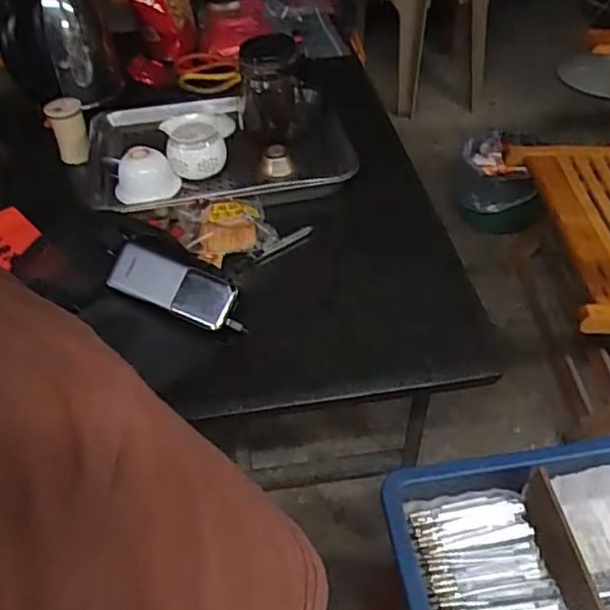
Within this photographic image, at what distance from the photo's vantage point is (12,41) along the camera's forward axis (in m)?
0.838

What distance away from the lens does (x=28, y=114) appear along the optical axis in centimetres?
118.3

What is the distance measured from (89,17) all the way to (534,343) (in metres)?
1.033

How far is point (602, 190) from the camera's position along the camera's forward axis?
3.747 ft

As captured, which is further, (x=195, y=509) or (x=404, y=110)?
(x=404, y=110)

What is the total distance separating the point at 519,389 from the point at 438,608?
76.0cm

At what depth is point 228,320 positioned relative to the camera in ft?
2.036

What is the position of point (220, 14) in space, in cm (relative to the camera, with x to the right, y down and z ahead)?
(-14.5, -50.1, 108.5)

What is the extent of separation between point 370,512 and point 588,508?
20.99 inches

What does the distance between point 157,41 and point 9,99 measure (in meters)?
0.340

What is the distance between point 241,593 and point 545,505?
1.107ft

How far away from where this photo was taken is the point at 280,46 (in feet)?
2.499

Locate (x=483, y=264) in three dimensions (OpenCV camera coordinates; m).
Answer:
(0.387, -0.087, 1.363)

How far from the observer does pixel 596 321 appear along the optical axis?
0.911m

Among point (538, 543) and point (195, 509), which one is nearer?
point (195, 509)

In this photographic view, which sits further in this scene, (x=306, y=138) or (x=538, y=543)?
(x=306, y=138)

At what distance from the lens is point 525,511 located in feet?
1.671

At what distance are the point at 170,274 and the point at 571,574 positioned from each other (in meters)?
0.430

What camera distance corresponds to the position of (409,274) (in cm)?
73.7

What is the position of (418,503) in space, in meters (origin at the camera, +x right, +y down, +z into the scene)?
(0.095, 0.165, 0.523)

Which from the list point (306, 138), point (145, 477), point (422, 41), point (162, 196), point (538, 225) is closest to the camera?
point (145, 477)

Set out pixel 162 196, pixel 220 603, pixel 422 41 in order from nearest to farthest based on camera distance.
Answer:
pixel 220 603 < pixel 162 196 < pixel 422 41

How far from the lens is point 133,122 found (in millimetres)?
873
